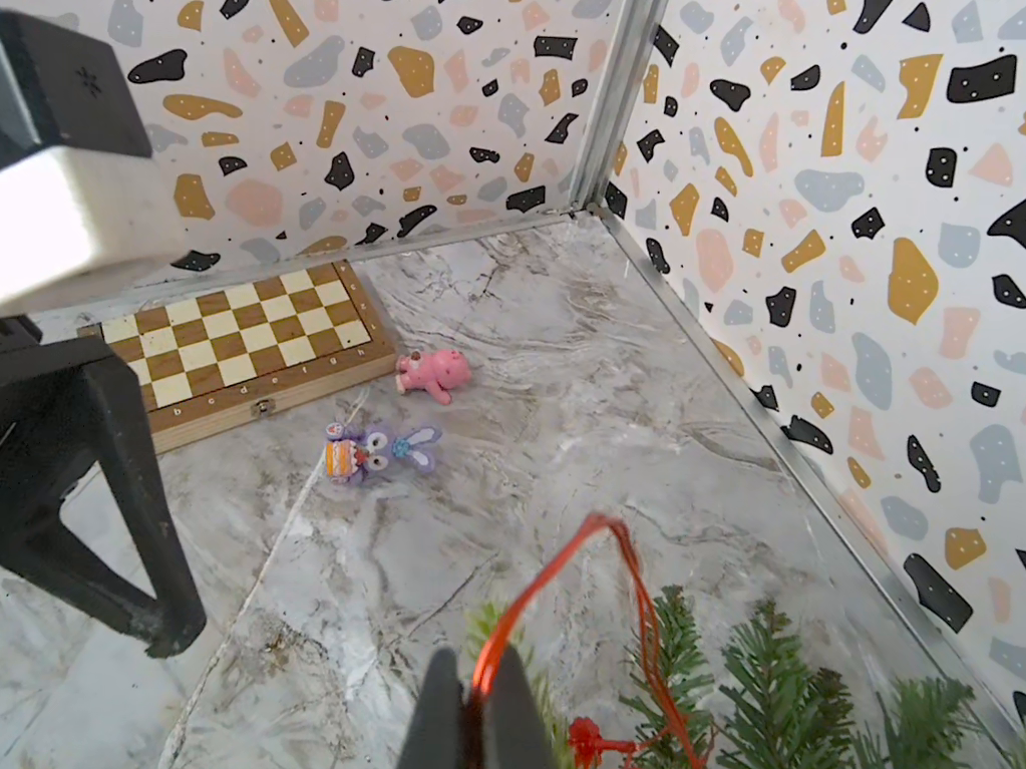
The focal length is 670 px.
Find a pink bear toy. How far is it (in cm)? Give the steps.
Location: (439, 371)
Opposite edges: (396, 377), (470, 377)
Size in pixels = 470 - 396 = 74 px
Physical size ≈ 6.6 cm
Distance from the camera = focal length · physical size / size in pixels = 670 · 6.6 / 74 = 59.8 cm
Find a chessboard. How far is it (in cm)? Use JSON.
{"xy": [232, 355], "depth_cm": 57.3}
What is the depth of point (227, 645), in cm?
45.3
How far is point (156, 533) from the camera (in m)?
0.197
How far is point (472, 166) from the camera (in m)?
0.795
